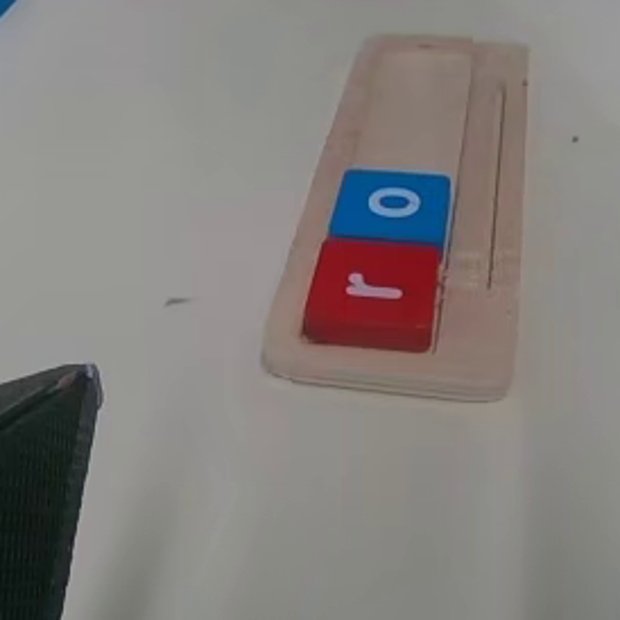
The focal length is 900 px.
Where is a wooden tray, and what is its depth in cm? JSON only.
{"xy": [431, 102], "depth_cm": 33.5}
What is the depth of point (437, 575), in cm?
19.6
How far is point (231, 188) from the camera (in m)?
0.308
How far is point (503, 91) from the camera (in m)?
0.341
